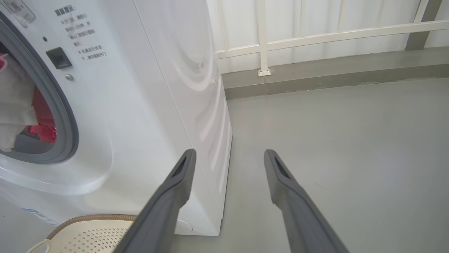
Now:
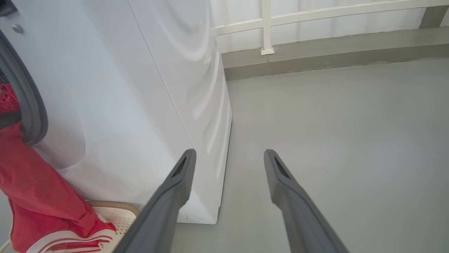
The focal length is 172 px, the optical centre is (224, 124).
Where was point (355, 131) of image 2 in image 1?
[346, 148]
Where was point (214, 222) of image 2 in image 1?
[217, 234]
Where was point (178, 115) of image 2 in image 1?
[188, 138]
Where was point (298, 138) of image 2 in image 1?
[294, 155]
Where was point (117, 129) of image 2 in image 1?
[141, 150]
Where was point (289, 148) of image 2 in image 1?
[286, 163]
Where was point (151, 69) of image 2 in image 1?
[170, 104]
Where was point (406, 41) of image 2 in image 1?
[393, 62]
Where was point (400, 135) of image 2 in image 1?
[387, 151]
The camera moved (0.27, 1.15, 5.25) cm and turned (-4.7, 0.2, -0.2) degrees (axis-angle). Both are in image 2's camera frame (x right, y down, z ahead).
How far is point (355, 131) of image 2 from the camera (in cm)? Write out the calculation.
In image 1: (346, 148)
Lens distortion: small
With the camera's turn undone = (346, 148) rotated by (4.7, -0.2, 0.2) degrees = (344, 134)
Shift in x = 344 − 355 = -11 px
Pixels from centre = 344 − 224 = 120 px
Depth = (focal length × move right − pixels from centre × move ahead) / shift = (172 × 0.27 − 120 × 5.25) / (-11) = (46.44 − 630) / (-11) = -583.56 / (-11) = 53.1 cm
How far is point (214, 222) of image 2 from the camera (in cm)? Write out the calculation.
In image 1: (217, 234)
Lens distortion: small
With the camera's turn undone = (217, 234) rotated by (4.7, -0.2, 0.2) degrees = (216, 215)
Shift in y = 215 − 222 = -7 px, too small to triangulate
Depth by eye ≈ 39.7 cm
